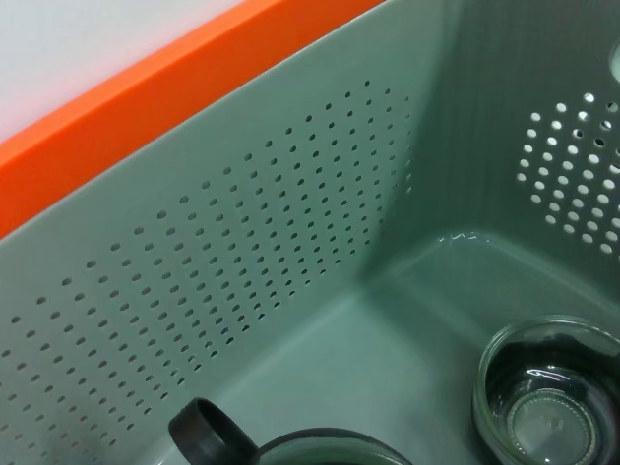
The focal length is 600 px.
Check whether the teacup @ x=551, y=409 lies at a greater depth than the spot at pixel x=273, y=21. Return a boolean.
true

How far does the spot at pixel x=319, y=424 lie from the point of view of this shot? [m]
The depth is 0.308 meters.

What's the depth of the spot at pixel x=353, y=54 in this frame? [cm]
23.9 centimeters or so.

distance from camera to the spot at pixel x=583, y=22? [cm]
Maybe 24.1 centimeters.

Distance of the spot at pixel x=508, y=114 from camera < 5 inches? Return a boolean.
false

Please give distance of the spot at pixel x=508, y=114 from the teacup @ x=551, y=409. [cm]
They're about 14.3 centimeters apart.

